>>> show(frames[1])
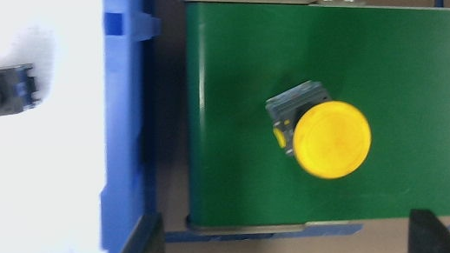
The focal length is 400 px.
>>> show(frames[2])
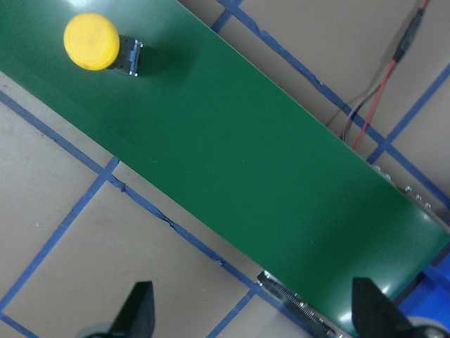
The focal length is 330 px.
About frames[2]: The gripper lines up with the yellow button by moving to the left.
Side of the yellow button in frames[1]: right.
